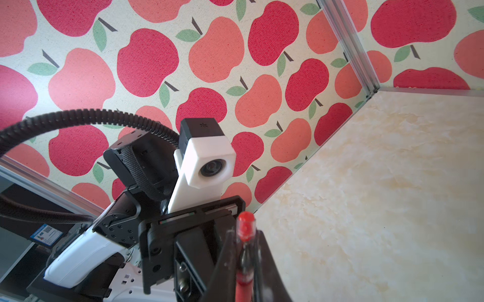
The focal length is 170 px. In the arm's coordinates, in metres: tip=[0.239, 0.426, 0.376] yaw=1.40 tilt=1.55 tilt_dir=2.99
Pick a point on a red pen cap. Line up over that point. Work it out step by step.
Red pen cap: pixel (246, 219)
Where the gripper would land: below the picture
Offset right in the picture ≈ 0.015 m
Offset up in the picture ≈ -0.005 m, ignoring height (the point only appears above the landing spot because of the viewpoint)
Picture right, in the arm's axes = (cos(yaw), sin(yaw)) = (cos(1.40), sin(1.40)) = (0.170, 0.985)
Picture up, in the arm's axes = (-sin(yaw), cos(yaw)) = (-0.985, 0.170)
Move = offset right × picture right + offset up × picture up = 0.015 × (0.170, 0.985) + (-0.005) × (-0.985, 0.170) = (0.007, 0.014) m
Goal = tip + move = (0.239, 0.426) + (0.007, 0.014) = (0.246, 0.440) m
Distance to move = √(0.007² + 0.014²) = 0.016 m
Already lined up (within 0.02 m)? 0.016 < 0.02, so yes
